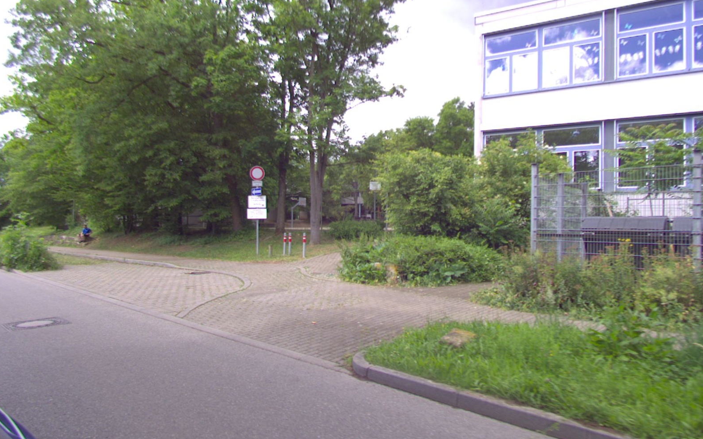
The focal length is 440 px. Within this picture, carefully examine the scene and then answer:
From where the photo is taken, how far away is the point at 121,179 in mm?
21864

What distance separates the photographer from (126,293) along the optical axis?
34.9ft

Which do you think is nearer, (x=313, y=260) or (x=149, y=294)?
(x=149, y=294)

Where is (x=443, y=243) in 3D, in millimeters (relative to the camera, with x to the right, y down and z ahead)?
(2287, 585, 10844)

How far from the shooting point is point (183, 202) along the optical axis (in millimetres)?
22667

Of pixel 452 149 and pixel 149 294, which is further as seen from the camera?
pixel 452 149

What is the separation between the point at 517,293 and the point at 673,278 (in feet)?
7.62

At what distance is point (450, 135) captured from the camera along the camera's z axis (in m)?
38.0

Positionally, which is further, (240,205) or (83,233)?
(83,233)

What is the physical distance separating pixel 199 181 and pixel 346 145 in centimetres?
939

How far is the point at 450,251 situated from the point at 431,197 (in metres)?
1.72

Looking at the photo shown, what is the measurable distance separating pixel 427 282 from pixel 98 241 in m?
29.9

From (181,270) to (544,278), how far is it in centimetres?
1296

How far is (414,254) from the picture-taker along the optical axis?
9.94 m

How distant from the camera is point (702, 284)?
5.61 m

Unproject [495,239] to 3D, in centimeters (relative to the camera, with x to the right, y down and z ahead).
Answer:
(377, 49, 1141)

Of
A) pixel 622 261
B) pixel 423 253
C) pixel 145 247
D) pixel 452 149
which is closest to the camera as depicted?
pixel 622 261

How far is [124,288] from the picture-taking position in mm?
11519

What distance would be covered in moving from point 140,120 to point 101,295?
13.7 meters

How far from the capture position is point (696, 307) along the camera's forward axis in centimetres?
575

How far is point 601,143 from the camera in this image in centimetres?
1873

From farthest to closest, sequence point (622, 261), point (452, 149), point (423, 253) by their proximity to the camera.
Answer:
1. point (452, 149)
2. point (423, 253)
3. point (622, 261)

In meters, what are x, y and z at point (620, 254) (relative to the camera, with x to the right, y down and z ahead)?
(4.44, 0.56, 7.10)
